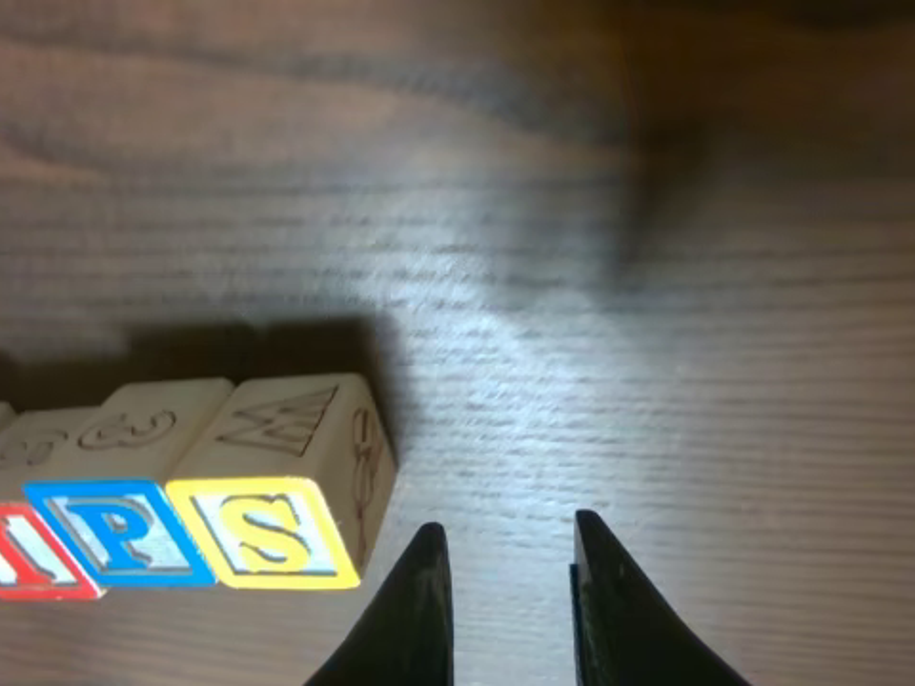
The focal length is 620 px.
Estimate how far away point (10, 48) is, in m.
0.101
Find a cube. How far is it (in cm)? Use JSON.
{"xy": [279, 488], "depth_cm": 10.7}
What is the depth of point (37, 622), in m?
0.204
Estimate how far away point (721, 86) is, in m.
0.091
